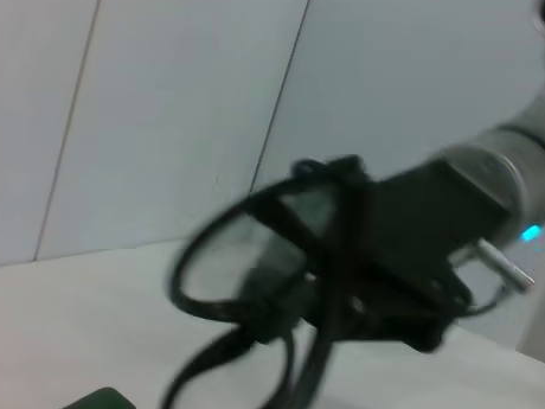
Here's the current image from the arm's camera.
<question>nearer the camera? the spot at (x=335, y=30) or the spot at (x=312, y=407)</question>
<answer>the spot at (x=312, y=407)</answer>
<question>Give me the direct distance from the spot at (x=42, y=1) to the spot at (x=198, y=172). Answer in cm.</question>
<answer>32.4 cm</answer>
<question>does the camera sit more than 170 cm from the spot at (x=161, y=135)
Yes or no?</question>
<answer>no</answer>
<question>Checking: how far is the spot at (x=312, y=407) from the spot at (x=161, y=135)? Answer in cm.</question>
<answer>33.8 cm</answer>
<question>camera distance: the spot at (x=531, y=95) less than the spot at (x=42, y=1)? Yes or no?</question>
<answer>no</answer>
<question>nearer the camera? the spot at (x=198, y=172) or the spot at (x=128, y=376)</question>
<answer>the spot at (x=128, y=376)</answer>
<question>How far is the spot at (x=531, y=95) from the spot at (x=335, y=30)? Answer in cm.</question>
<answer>25.0 cm</answer>
